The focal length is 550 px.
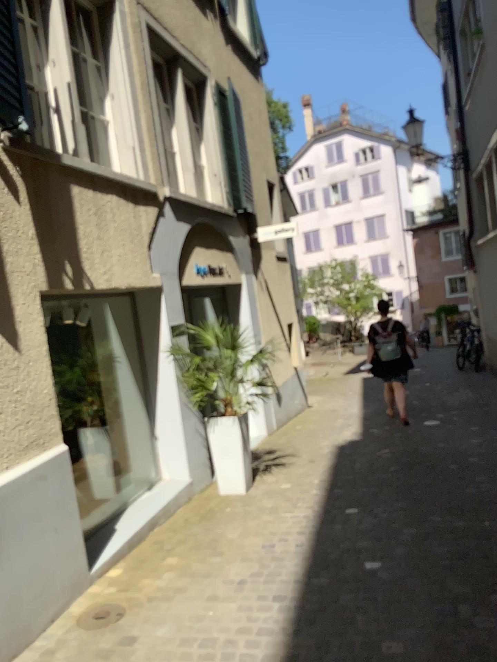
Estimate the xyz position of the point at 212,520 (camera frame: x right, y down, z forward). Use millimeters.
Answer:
(-285, 1460, 4188)

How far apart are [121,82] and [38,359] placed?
2757 mm

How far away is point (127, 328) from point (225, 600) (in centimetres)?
264

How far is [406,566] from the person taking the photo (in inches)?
123

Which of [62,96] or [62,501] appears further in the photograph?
[62,96]

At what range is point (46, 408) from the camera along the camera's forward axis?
3.14m

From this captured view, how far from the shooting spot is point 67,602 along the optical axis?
3.10 metres

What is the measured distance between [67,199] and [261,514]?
8.79 feet

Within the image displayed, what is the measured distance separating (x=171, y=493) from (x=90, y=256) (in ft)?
7.06

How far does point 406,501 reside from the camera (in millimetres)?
4141

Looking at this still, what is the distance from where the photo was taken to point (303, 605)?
281cm

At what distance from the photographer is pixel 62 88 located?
4.05m

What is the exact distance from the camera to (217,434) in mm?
4805

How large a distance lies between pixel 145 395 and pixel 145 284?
1.07 m

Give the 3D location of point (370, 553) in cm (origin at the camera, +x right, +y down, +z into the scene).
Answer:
(74, 137, 334)

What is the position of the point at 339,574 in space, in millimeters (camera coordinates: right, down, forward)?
(509, 1393, 3109)

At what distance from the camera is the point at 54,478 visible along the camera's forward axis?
10.3ft

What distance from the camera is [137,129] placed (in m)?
4.81

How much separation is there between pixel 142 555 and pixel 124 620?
0.82 metres
